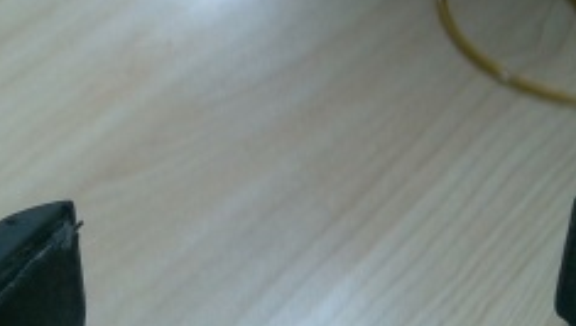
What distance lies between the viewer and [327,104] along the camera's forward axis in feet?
0.955

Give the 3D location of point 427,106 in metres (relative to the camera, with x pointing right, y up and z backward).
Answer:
(0.073, 0.029, -0.287)

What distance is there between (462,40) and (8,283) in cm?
28.7

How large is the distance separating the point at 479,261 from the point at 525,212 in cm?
3.4

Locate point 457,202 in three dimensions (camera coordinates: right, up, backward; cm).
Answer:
(8.0, -1.9, -25.7)

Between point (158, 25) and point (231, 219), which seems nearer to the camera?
point (231, 219)

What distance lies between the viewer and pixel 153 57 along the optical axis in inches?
12.44

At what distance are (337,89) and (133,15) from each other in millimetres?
140

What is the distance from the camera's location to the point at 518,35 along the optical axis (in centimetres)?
31.0

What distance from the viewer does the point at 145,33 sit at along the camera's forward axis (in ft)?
1.074

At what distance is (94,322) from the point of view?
0.234 m

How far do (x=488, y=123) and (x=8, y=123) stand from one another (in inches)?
10.31

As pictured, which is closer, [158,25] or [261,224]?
[261,224]

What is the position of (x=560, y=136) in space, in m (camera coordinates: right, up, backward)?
(0.136, 0.013, -0.273)

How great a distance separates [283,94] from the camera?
0.974 ft

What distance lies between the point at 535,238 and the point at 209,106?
6.94 inches

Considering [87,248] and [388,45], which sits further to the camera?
[388,45]

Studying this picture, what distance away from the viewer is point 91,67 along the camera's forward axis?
31.5 cm

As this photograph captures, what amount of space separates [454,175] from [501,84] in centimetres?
6.4

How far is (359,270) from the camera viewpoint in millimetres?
242

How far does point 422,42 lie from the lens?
12.21 inches
